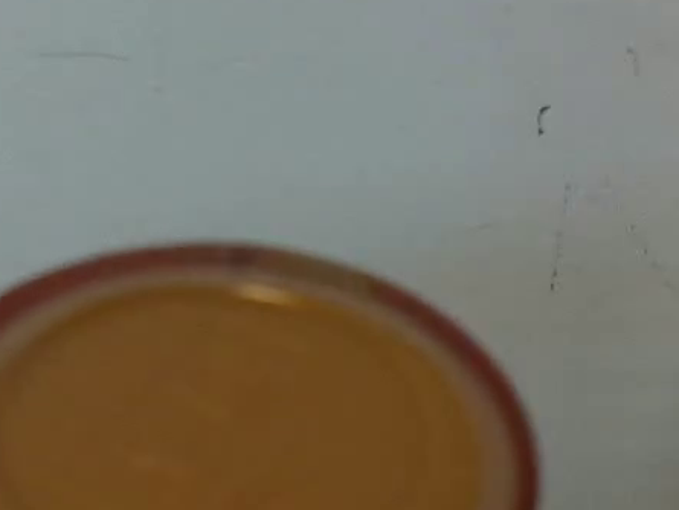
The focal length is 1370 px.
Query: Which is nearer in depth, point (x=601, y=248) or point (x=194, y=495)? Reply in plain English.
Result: That would be point (x=194, y=495).
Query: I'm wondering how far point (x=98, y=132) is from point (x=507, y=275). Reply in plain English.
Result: It's about 3.3 inches.
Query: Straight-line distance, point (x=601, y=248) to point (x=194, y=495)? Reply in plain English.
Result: Estimated: 7.9 inches.
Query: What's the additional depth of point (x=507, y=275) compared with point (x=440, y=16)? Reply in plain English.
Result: It's 1.4 inches deeper.
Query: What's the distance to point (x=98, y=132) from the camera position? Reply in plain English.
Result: About 9.5 inches from the camera.
